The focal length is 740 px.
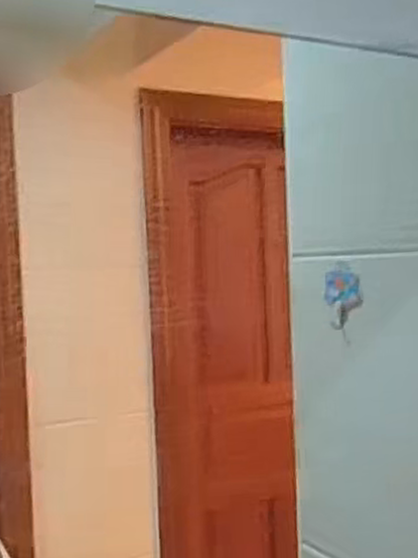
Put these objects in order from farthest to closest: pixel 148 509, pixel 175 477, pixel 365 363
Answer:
pixel 175 477 → pixel 148 509 → pixel 365 363

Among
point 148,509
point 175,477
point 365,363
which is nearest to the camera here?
point 365,363

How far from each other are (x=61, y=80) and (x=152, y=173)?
34.7 centimetres

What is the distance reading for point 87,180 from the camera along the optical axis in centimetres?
214.8

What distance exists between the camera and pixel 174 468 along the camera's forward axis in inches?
92.65

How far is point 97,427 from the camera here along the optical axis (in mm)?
1975

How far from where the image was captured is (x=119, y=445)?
2003mm

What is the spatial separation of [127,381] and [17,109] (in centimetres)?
81.5

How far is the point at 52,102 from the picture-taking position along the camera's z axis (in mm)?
2093

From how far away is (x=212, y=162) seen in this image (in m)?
2.18

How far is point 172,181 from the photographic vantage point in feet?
7.10

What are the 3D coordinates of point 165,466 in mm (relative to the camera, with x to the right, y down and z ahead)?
(-138, 595, 2366)

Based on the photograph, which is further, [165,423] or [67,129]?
[165,423]

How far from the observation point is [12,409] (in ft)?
6.17

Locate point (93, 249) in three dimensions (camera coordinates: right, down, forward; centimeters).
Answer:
(-33.2, -8.5, 218.9)

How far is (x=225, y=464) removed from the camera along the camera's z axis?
2366 mm

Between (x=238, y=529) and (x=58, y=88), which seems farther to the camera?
(x=238, y=529)

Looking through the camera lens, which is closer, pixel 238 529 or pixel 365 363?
pixel 365 363

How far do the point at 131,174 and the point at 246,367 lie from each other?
0.71 meters

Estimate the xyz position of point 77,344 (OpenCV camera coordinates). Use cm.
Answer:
(-38.6, 19.3, 222.9)

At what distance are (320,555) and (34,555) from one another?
108.6 centimetres

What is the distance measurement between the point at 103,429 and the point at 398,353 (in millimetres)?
1288

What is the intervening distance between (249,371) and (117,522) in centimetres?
63.1
